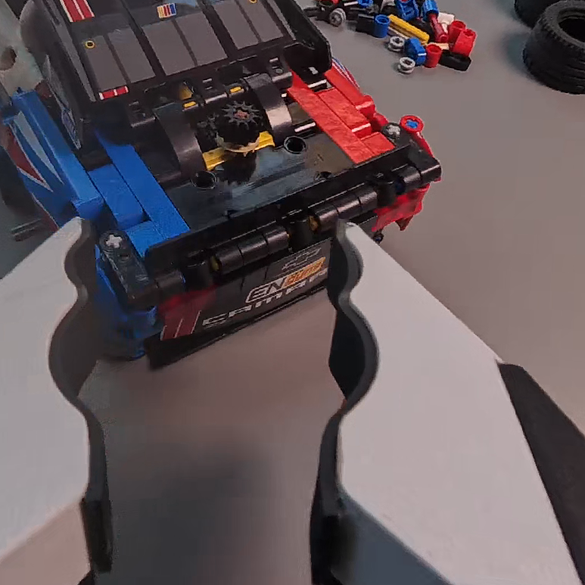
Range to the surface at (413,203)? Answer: 194 millimeters.
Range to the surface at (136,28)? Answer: 177 millimeters.
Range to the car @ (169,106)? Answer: 175 millimeters.
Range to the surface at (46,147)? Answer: 168 millimeters.
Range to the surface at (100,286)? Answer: 160 millimeters.
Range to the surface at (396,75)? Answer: 291 millimeters.
